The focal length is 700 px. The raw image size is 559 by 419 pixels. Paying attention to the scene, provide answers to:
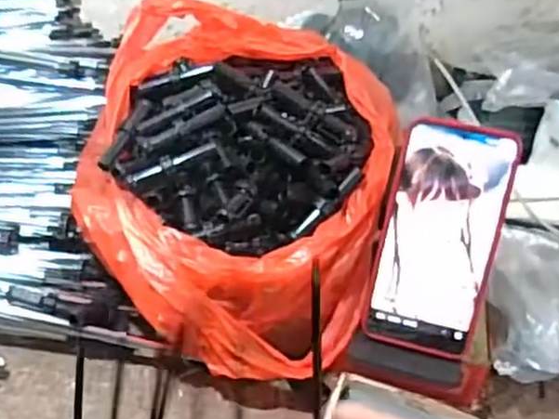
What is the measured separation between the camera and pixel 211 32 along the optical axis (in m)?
0.613

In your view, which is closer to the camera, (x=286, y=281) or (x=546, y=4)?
(x=286, y=281)

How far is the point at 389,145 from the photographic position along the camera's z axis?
1.789ft

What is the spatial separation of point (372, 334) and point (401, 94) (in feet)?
0.955

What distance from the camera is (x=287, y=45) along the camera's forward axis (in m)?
0.595

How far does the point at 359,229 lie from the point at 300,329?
8.4 centimetres

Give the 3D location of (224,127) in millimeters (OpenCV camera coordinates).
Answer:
(-44, -65, 557)

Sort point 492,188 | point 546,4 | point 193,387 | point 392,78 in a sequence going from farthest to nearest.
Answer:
point 546,4
point 392,78
point 193,387
point 492,188

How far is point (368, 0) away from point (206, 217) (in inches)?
13.41

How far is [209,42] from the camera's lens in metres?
0.615

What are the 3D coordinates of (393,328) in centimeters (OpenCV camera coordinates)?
(8.3, 8.7, 51.9)

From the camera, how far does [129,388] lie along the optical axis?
532mm

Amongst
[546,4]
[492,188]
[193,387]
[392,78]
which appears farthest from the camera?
[546,4]

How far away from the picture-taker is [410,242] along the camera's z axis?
19.96 inches

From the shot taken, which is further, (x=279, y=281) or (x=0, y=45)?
(x=0, y=45)

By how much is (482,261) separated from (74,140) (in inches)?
14.47

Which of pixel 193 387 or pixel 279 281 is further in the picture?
pixel 193 387

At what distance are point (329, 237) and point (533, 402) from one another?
8.63 inches

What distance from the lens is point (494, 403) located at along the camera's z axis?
1.854 ft

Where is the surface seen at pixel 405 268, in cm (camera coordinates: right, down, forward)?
(9.0, 4.3, 51.0)

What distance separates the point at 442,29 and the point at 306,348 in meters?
0.486

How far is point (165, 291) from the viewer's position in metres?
0.504

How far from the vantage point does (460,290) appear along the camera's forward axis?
50.5cm
